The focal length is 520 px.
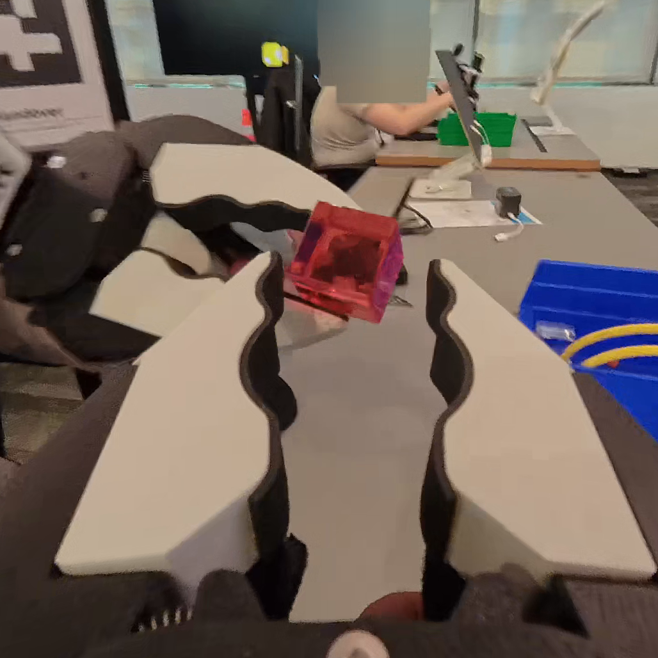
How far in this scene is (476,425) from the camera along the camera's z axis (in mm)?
81

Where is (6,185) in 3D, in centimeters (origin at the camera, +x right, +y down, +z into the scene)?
(-12.5, -5.6, 20.6)

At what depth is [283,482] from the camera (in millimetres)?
81

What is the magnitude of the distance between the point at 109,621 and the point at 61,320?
15.7 centimetres

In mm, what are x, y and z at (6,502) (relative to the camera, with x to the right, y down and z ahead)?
(-43, 23, 72)

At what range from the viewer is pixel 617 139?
14.429 ft

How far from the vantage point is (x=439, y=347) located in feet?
0.34

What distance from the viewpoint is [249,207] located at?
17.3 cm

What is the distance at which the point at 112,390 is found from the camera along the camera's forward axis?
0.294ft

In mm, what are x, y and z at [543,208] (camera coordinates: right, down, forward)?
(541, -305, 1257)

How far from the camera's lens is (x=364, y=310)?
0.14 m

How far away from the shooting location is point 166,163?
0.20 meters

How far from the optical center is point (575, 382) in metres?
0.09
